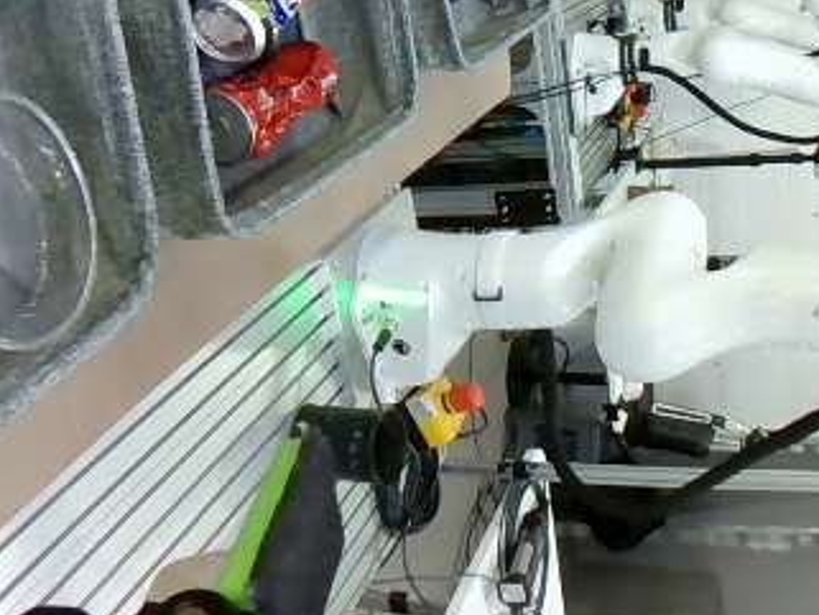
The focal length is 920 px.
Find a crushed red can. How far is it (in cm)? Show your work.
Pixel: (256, 108)
Edge pixels: (256, 72), (287, 131)
Apparent size = sqrt((287 - 256)**2 + (131 - 72)**2) = 67 px
Actual size ~ 4.3 cm
Distance = focal length * actual size / apparent size = 920 * 4.3 / 67 = 59.0 cm
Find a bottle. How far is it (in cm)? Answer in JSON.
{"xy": [437, 409], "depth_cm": 113.0}
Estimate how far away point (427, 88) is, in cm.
92.1
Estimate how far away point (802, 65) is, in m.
2.000
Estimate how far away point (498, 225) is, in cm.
230.1
